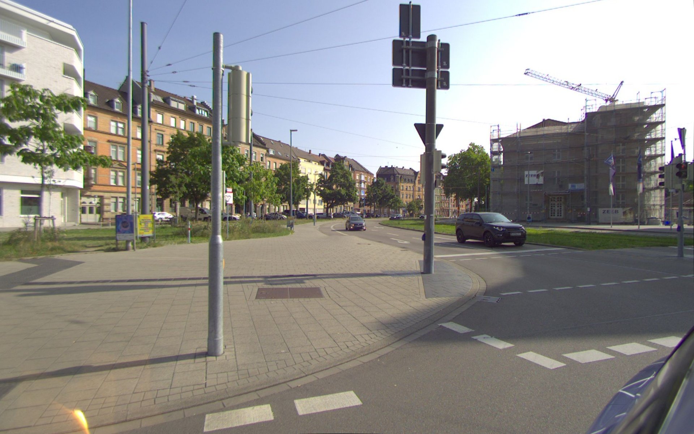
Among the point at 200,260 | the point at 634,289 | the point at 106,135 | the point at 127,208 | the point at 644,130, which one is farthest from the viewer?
the point at 106,135

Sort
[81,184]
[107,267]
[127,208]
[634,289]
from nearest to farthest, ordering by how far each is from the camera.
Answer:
[634,289] < [107,267] < [127,208] < [81,184]

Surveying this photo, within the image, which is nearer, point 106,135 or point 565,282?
point 565,282

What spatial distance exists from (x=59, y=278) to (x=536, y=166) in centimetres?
5837

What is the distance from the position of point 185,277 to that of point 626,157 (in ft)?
183

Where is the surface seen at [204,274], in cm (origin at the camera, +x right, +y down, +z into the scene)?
(-324, 139, 840)

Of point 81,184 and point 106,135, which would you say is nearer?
point 81,184

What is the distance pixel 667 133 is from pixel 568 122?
40.2ft

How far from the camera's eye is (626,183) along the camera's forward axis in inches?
1816

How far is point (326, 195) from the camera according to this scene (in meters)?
75.9

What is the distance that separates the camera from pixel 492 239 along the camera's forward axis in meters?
17.5

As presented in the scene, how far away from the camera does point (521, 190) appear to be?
5319cm

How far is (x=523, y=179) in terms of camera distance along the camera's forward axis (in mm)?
54371

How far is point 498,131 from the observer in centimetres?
5468

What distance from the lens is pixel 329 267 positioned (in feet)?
32.2

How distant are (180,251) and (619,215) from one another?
49.6 meters

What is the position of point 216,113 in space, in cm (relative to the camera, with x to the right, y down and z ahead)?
(-140, -107, 399)

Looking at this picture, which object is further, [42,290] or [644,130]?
[644,130]

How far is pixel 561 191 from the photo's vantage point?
48.2m

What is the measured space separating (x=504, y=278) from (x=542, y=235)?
15.2 metres

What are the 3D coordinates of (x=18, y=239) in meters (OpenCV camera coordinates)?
(-11.38, 0.90, 12.63)

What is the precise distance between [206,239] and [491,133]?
163ft

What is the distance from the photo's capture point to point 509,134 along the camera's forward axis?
55.8m
